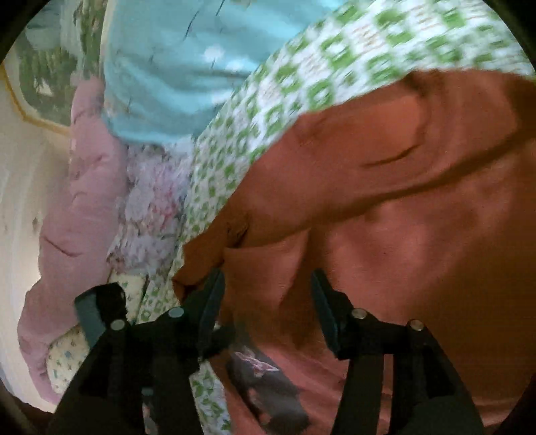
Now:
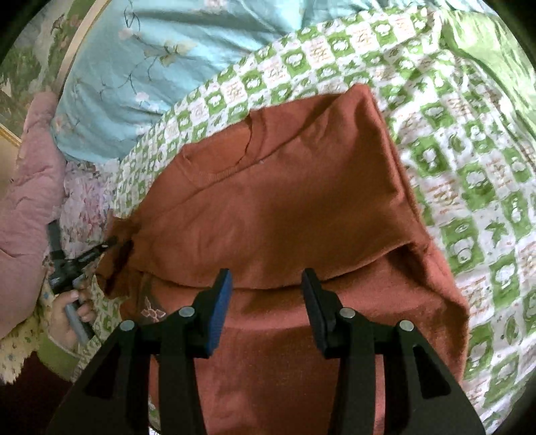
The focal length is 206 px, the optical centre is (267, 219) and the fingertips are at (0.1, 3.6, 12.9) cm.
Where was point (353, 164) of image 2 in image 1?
out of view
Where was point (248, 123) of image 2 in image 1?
[413, 90]
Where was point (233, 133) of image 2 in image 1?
[388, 103]
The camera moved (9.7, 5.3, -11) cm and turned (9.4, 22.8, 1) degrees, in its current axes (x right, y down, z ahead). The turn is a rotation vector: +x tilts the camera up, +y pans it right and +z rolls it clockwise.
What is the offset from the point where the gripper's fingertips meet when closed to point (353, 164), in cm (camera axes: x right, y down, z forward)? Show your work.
Match in image 1: out of view, so can't triangulate
Estimated depth ≈ 17.9 cm
Right of the camera ≈ 8.3 cm
Down from the camera ≈ -5.3 cm
From the fingertips = (right, down, depth) - fingertips = (8.3, -5.3, 17.9) - (0.1, 3.6, 12.9) = (8.2, -8.9, 5.0) cm
Between the fingers? no
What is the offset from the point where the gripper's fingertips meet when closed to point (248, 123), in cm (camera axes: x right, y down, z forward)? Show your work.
Match in image 1: (413, 90)
Lens distortion: too large to triangulate
Estimated depth ≈ 28.5 cm
Right of the camera ≈ -2.8 cm
Down from the camera ≈ -14.5 cm
From the fingertips = (right, down, depth) - fingertips = (-2.8, -14.5, 28.5) - (0.1, 3.6, 12.9) = (-2.9, -18.1, 15.6) cm
Between the fingers? no
